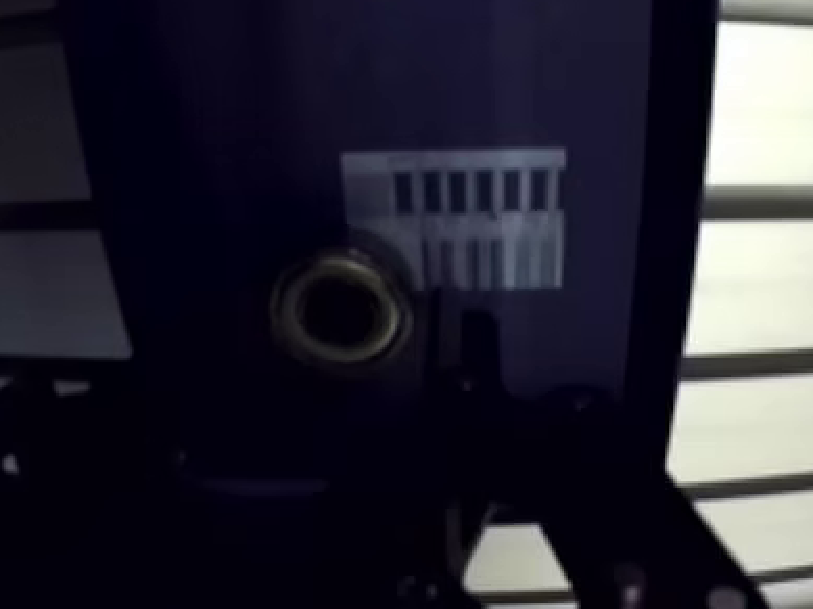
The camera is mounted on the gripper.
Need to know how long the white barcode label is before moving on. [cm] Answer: 4.9 centimeters
